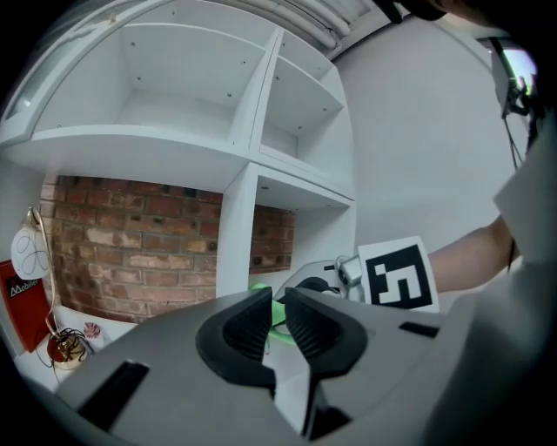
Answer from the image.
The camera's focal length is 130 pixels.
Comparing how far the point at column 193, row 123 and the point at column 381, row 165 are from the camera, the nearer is the point at column 193, row 123.
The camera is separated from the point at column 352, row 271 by 11.8 cm.
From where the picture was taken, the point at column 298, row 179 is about 21.5 cm away.
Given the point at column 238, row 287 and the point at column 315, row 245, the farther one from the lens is the point at column 315, row 245.
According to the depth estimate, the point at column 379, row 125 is 51.7 cm from the camera.
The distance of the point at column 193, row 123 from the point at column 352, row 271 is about 53.8 cm.
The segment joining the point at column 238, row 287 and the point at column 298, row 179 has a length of 19.0 cm.
